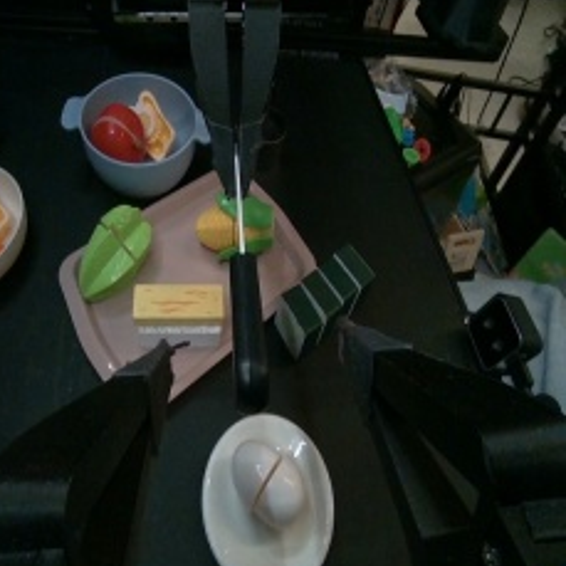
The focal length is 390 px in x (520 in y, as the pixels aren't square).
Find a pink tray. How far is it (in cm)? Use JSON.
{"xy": [107, 334], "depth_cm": 39.5}
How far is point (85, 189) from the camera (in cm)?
48.4
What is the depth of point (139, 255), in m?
0.412
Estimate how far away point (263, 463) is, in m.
0.307
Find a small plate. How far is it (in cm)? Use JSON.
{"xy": [263, 562], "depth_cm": 31.0}
